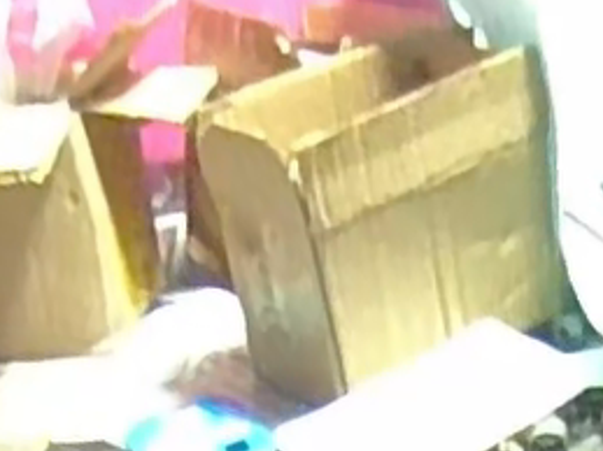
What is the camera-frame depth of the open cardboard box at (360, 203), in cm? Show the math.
Opposite edges: (225, 255), (551, 168)
True span across the view ≈ 16.9 cm
Span in the image = √((551 - 225)² + (255 - 168)²) = 337 px
Focal length ≈ 1360 px
Depth = focal length × true span / span in the image = 1360 × 16.9 / 337 = 68.2 cm
